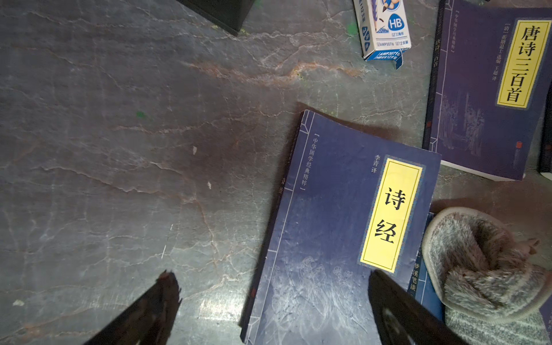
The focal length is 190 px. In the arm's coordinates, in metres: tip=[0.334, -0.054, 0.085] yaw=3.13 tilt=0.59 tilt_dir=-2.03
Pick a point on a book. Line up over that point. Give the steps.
Book: at (328, 239)
Where the gripper would land: (250, 239)
Offset right in the picture ≈ 0.070 m
Offset up in the picture ≈ -0.003 m
Picture right, in the arm's axes = (cos(yaw), sin(yaw)) = (cos(3.13), sin(3.13)) = (-1.000, 0.012)
Picture up, in the arm's axes = (-sin(yaw), cos(yaw)) = (-0.012, -1.000)
Move = offset right × picture right + offset up × picture up = 0.070 × (-1.000, 0.012) + (-0.003) × (-0.012, -1.000) = (-0.070, 0.004) m
Goal = tip + move = (0.334, -0.054) + (-0.070, 0.004) = (0.264, -0.050) m
Distance to move = √((-0.070)² + 0.004²) = 0.070 m
Lined up before the move (within 0.02 m)? 0.070 ≥ 0.02, so no
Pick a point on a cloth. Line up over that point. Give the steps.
Cloth: at (483, 269)
Where the gripper would land: (250, 239)
Offset right in the picture ≈ 0.234 m
Offset up in the picture ≈ -0.039 m
Picture right, in the arm's axes = (cos(yaw), sin(yaw)) = (cos(3.13), sin(3.13)) = (-1.000, 0.012)
Picture up, in the arm's axes = (-sin(yaw), cos(yaw)) = (-0.012, -1.000)
Move = offset right × picture right + offset up × picture up = 0.234 × (-1.000, 0.012) + (-0.039) × (-0.012, -1.000) = (-0.234, 0.042) m
Goal = tip + move = (0.334, -0.054) + (-0.234, 0.042) = (0.100, -0.012) m
Distance to move = √((-0.234)² + 0.042²) = 0.238 m
Lined up before the move (within 0.02 m)? 0.238 ≥ 0.02, so no
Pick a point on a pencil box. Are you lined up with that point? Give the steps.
Pencil box: at (385, 26)
Where the gripper would land: (250, 239)
Offset right in the picture ≈ 0.135 m
Offset up in the picture ≈ 0.192 m
Picture right, in the arm's axes = (cos(yaw), sin(yaw)) = (cos(3.13), sin(3.13)) = (-1.000, 0.012)
Picture up, in the arm's axes = (-sin(yaw), cos(yaw)) = (-0.012, -1.000)
Move = offset right × picture right + offset up × picture up = 0.135 × (-1.000, 0.012) + 0.192 × (-0.012, -1.000) = (-0.137, -0.190) m
Goal = tip + move = (0.334, -0.054) + (-0.137, -0.190) = (0.197, -0.244) m
Distance to move = √((-0.137)² + (-0.190)²) = 0.234 m
Lined up (within 0.02 m)? 0.234 ≥ 0.02, so no
